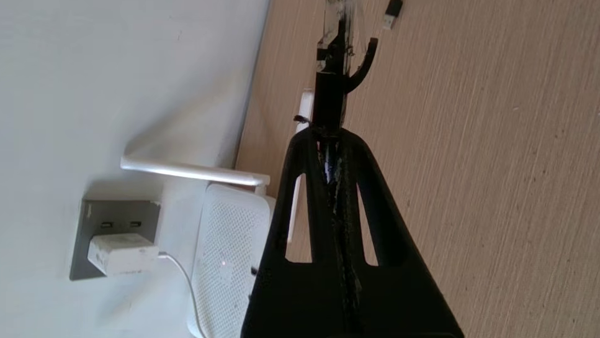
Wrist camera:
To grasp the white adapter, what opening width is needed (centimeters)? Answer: about 4.3 cm
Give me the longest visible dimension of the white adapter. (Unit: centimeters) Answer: about 7.0 cm
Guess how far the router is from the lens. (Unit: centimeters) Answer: about 47.9 cm
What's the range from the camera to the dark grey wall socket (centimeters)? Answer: about 41.2 cm
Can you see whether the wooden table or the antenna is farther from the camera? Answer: the antenna
